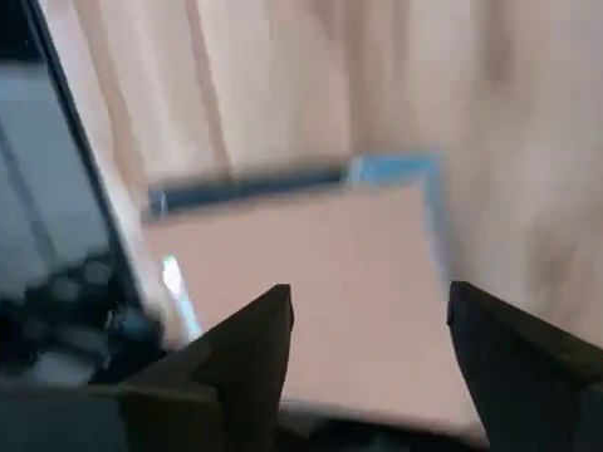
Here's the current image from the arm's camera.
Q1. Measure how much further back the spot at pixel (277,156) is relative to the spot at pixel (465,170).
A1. In this image, the spot at pixel (277,156) is behind the spot at pixel (465,170) by roughly 5.4 cm.

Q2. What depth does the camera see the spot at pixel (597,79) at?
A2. The distance from the camera to the spot at pixel (597,79) is 15.4 cm.

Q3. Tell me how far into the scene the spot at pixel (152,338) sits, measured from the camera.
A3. In this image, the depth of the spot at pixel (152,338) is roughly 40.8 cm.

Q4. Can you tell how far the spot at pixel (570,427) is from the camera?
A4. The spot at pixel (570,427) has a depth from the camera of 5.7 cm.

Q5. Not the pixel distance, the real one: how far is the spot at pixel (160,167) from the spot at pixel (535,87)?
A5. Going straight from the spot at pixel (160,167) to the spot at pixel (535,87) covers 24.8 cm.

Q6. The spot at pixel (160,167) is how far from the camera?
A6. In camera coordinates, the spot at pixel (160,167) has a depth of 30.8 cm.

